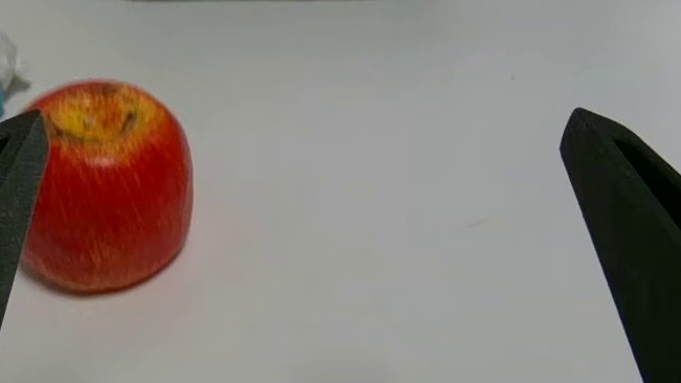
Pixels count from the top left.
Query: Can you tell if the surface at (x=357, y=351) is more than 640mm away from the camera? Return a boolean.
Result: false
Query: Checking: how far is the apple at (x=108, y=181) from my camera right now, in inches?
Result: around 9.6in
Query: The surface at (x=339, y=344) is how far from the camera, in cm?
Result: around 27.0cm
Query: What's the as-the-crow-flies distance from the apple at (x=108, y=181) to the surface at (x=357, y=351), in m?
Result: around 0.115m
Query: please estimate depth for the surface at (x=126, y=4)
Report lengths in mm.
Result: around 491mm
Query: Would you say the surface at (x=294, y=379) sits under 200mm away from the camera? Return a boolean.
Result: false
